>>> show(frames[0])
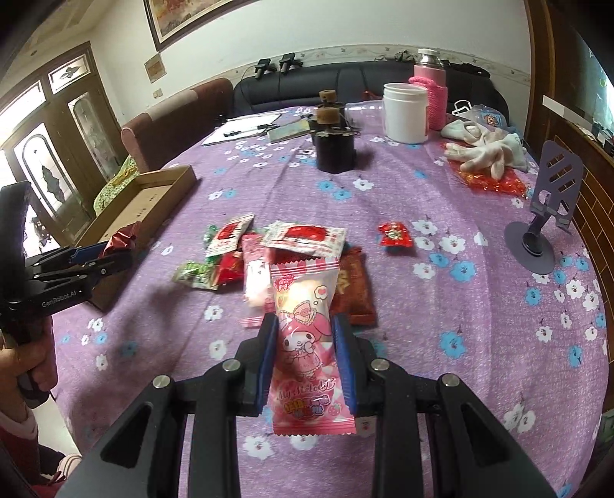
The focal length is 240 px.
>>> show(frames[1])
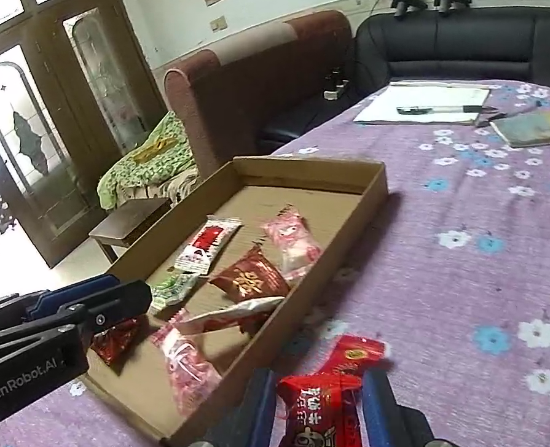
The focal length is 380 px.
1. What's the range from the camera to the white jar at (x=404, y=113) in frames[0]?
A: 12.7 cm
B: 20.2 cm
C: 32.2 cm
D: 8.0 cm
C
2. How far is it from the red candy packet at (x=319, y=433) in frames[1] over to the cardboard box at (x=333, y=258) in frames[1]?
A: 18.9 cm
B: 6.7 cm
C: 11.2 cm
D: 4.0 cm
A
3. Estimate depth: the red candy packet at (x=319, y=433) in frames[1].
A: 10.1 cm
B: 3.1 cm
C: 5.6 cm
A
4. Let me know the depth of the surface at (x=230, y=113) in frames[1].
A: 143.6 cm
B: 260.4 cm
A
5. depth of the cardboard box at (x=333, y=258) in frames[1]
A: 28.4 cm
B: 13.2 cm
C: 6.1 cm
A
